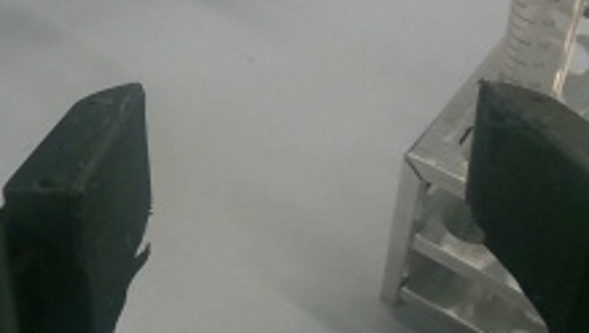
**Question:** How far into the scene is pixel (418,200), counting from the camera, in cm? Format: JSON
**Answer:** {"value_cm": 16.2}

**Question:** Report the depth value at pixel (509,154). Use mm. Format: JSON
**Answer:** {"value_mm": 93}

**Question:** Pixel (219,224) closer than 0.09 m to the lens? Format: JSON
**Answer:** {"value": false}

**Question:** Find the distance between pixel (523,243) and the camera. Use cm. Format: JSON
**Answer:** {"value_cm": 9.1}

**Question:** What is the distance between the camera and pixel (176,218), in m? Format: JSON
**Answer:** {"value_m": 0.230}

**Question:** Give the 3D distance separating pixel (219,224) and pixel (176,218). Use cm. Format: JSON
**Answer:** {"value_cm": 1.7}

